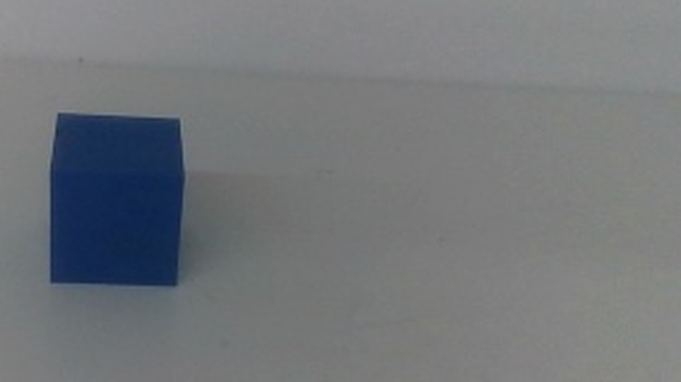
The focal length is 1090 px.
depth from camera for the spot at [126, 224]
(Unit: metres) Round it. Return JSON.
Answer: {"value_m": 0.41}
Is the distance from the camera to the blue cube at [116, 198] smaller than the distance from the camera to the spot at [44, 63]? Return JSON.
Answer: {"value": true}
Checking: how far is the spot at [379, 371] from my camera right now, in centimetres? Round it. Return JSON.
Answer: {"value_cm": 40}
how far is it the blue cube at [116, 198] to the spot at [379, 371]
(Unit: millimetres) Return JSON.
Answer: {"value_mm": 118}
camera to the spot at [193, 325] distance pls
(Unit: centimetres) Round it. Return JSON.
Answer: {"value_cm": 41}
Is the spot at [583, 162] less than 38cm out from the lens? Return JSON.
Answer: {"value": false}
